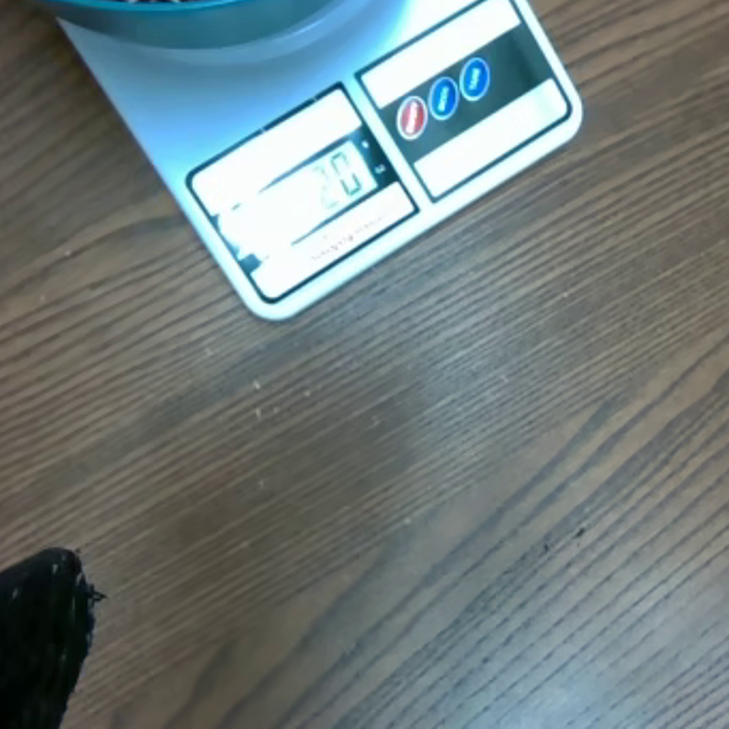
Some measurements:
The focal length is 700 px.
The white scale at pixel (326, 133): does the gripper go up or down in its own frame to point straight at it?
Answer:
Up.
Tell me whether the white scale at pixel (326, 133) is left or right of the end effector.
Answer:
Left.
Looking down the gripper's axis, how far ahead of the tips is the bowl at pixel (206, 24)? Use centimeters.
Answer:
15.5 cm.
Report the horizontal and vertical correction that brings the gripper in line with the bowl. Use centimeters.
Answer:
Left 6.6 cm, then up 6.8 cm.
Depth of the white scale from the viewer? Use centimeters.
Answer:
25.7 cm.
